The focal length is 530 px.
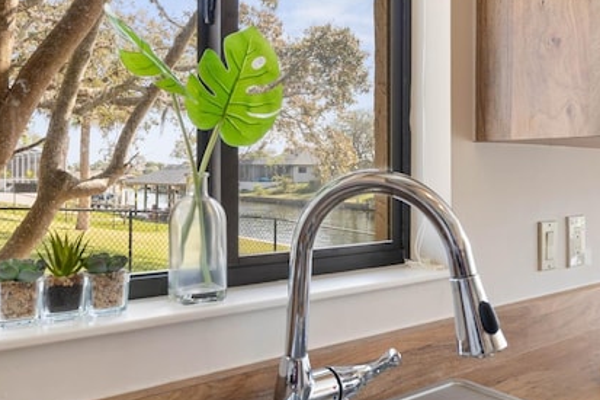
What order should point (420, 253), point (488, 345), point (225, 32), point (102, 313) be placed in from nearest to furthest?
point (488, 345), point (102, 313), point (225, 32), point (420, 253)

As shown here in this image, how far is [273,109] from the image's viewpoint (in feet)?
2.77

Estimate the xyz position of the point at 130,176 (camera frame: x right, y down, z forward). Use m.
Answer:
(-0.30, -0.04, 0.94)

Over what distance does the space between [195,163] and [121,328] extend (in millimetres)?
296

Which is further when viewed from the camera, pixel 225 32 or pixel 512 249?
pixel 512 249

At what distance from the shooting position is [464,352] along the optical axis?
0.63m

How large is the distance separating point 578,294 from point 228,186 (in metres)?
0.92

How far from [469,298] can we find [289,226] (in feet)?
1.69

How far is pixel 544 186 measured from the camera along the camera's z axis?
1259 mm

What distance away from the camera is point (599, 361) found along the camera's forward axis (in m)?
1.18

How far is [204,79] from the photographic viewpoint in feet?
2.71

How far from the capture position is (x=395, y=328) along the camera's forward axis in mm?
1014

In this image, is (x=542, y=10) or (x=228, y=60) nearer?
(x=228, y=60)

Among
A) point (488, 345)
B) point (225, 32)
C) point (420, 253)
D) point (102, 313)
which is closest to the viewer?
point (488, 345)

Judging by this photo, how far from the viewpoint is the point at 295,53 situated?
1099 millimetres

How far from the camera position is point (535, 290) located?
1.24 metres

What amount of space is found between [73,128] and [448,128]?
71cm

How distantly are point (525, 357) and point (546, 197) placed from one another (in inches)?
14.7

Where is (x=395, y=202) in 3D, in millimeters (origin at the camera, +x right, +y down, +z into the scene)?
(214, 6, 1184)

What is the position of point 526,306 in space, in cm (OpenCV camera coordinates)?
(51, 24, 120)

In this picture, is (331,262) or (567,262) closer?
(331,262)

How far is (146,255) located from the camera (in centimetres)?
93

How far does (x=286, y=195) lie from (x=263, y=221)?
77mm
